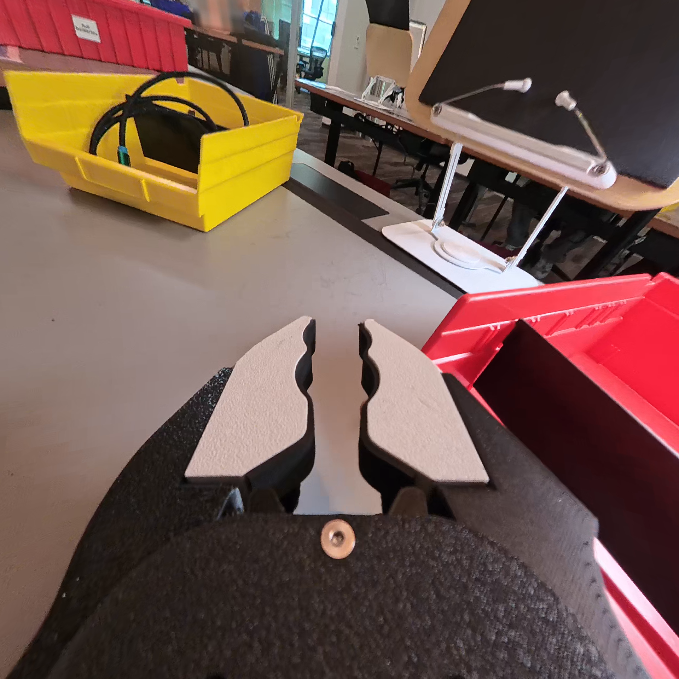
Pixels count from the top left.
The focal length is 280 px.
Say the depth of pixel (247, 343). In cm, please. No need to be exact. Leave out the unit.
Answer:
24
